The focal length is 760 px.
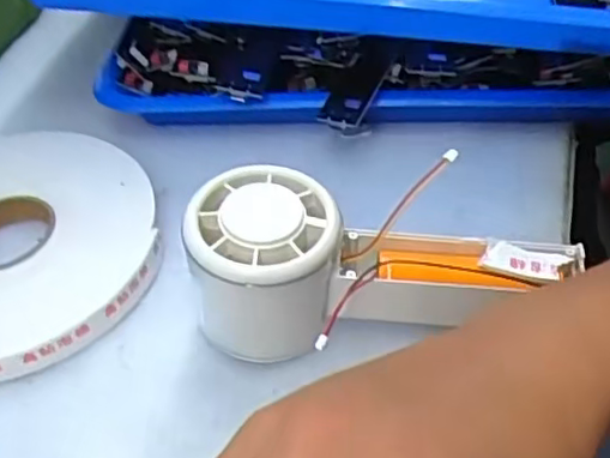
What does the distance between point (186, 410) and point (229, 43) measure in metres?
0.189

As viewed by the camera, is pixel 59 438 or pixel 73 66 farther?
pixel 73 66

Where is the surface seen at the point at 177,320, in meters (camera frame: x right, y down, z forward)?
(-0.053, 0.038, 0.319)

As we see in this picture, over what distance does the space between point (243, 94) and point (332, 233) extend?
0.123m

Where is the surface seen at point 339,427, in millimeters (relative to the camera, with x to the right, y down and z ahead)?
(7, 42, 162)

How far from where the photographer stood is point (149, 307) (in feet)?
1.075

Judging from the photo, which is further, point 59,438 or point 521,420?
point 59,438

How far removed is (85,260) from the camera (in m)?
0.355

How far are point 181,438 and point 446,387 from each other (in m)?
0.145

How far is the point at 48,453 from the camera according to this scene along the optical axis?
11.34 inches

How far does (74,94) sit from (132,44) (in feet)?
0.151

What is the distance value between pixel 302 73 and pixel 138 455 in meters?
0.205

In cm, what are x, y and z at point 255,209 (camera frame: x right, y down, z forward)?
(-1.8, -0.7, 28.1)

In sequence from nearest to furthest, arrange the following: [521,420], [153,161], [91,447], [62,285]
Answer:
1. [521,420]
2. [91,447]
3. [62,285]
4. [153,161]

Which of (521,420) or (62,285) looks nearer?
(521,420)

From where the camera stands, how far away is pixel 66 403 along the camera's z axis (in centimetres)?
30.3

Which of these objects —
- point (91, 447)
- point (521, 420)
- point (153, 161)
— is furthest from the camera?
point (153, 161)

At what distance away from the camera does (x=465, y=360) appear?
19.2 centimetres

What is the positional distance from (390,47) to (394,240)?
112mm

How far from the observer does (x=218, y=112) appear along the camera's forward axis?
38.3cm

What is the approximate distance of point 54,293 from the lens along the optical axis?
35.6 centimetres

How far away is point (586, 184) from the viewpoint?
100.9 cm

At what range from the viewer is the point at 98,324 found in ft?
1.048
